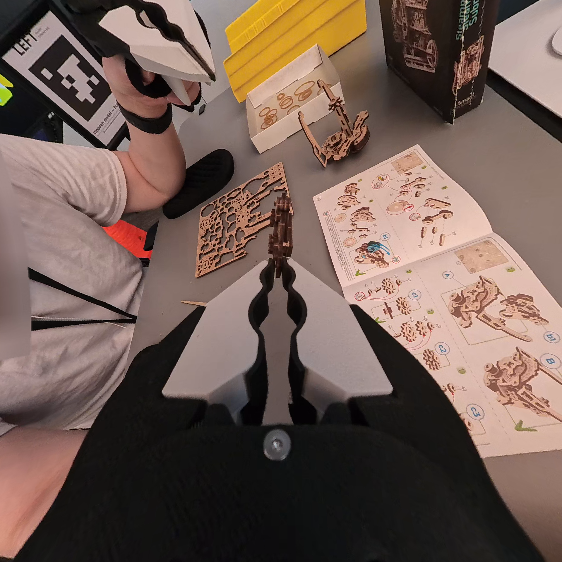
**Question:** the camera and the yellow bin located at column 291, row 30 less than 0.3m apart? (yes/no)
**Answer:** No

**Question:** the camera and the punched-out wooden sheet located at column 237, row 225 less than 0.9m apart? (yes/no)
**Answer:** Yes

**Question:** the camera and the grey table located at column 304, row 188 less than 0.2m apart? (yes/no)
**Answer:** No

